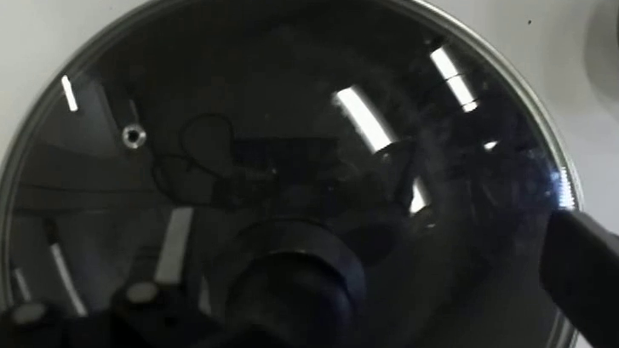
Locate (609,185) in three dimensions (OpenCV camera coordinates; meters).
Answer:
(0.178, 0.007, 0.392)

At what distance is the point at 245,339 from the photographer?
0.096m

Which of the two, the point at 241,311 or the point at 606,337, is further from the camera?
the point at 241,311

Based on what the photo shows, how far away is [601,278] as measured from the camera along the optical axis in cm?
14.2

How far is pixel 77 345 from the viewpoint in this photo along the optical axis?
0.343 ft

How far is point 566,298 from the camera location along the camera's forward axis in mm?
157

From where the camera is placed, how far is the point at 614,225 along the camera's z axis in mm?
396

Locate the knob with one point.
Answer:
[295,298]

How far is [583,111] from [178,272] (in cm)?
32.5

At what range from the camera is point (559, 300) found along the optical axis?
0.526ft

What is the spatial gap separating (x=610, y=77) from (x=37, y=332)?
36.7cm

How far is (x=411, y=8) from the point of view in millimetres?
250

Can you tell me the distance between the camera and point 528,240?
0.251 metres

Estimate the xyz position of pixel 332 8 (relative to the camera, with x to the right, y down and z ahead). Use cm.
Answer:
(0.9, -6.6, 24.8)

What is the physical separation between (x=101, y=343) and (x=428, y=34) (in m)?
0.186
